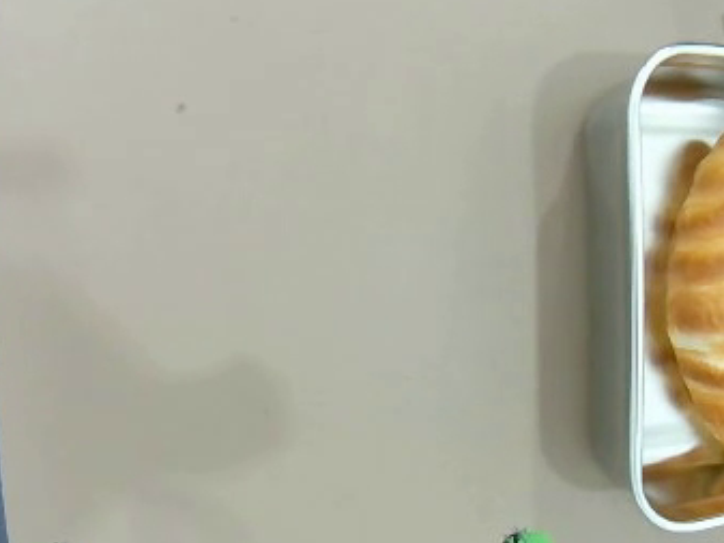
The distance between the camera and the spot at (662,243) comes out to thirty-three centimetres.
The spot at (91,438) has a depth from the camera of twenty-nine centimetres.
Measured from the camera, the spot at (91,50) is twenty-eight centimetres away.
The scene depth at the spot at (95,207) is twenty-eight centimetres.
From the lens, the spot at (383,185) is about thirty centimetres away.
